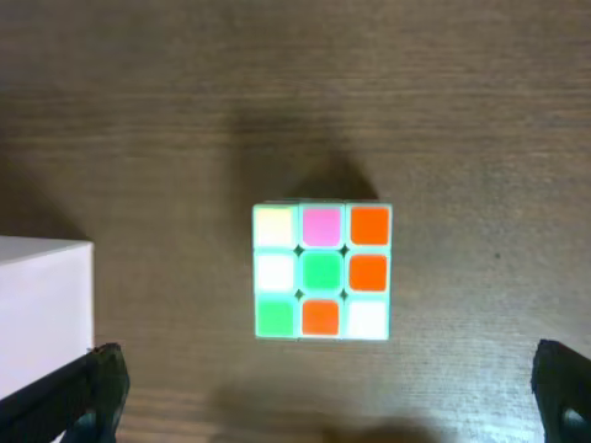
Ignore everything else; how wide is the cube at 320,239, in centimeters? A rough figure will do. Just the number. 6
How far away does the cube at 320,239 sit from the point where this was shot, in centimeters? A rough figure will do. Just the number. 16
